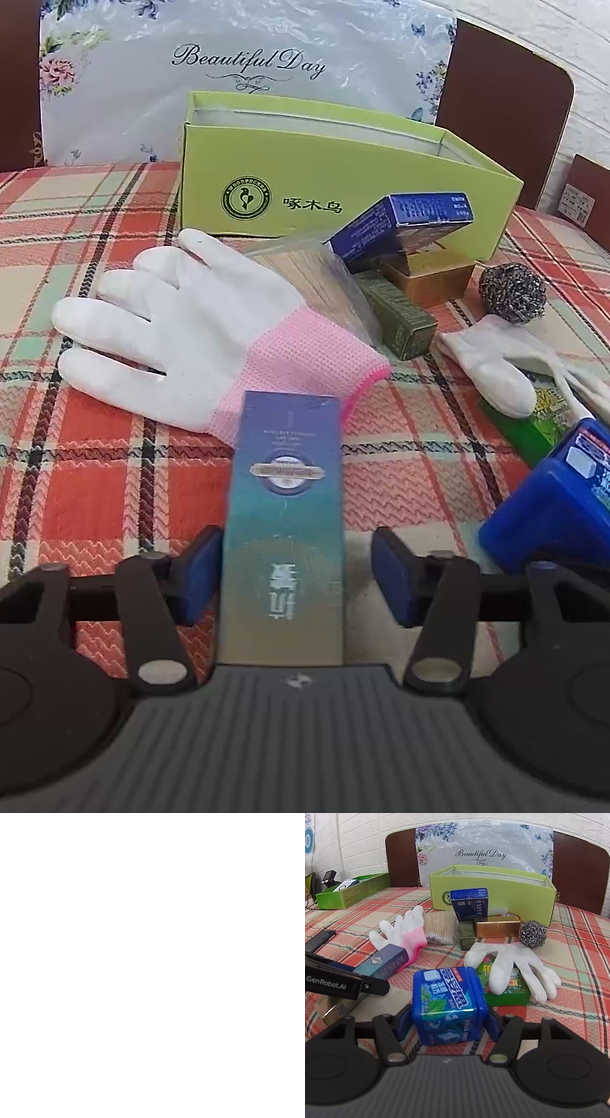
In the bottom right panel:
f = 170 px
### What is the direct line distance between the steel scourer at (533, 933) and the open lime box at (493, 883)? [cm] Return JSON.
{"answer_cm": 14.3}

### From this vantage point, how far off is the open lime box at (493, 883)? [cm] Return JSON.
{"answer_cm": 31.6}

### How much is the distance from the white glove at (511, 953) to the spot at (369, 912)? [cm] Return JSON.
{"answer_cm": 40.4}

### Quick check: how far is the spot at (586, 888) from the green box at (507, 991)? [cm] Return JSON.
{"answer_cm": 51.9}

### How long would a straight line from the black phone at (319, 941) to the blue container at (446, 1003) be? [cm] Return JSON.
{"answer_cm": 38.2}

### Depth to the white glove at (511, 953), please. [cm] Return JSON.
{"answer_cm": 21.6}

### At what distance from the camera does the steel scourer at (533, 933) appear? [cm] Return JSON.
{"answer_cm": 24.4}

